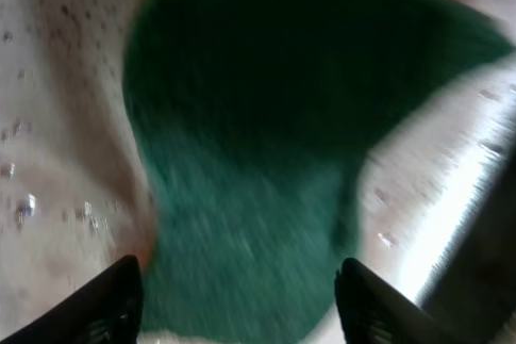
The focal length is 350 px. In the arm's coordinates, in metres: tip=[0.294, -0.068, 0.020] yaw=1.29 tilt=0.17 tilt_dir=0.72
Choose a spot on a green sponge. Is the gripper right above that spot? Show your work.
Green sponge: at (290, 52)
Where the gripper would land: (229, 226)
Offset right in the picture: about 0.016 m
Offset up in the picture: about 0.054 m
Picture right, in the arm's axes = (cos(yaw), sin(yaw)) = (cos(1.29), sin(1.29)) = (0.277, 0.961)
Picture up, in the arm's axes = (-sin(yaw), cos(yaw)) = (-0.961, 0.277)
Move = offset right * picture right + offset up * picture up = 0.016 * (0.277, 0.961) + 0.054 * (-0.961, 0.277) = (-0.047, 0.030) m
Goal = tip + move = (0.294, -0.068) + (-0.047, 0.030) = (0.247, -0.038) m
Length of the move = sqrt((-0.047)^2 + 0.030^2) = 0.056 m
Lined up (within 0.02 m)? 0.056 >= 0.02, so no
